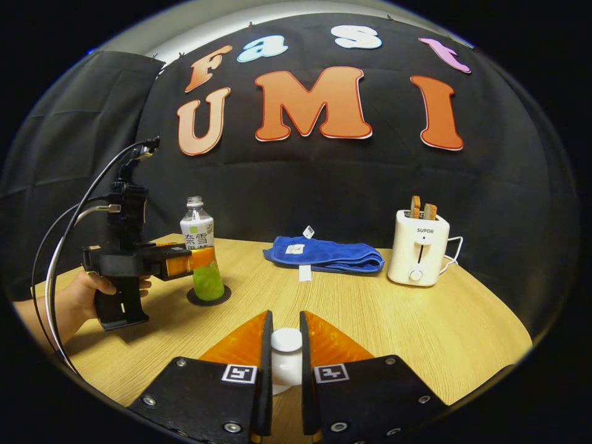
more distant: point (390, 129) or point (192, 309):
Point (390, 129)
more distant: point (382, 134) or point (282, 129):
Point (282, 129)
more distant: point (168, 152) or point (285, 113):
Point (168, 152)
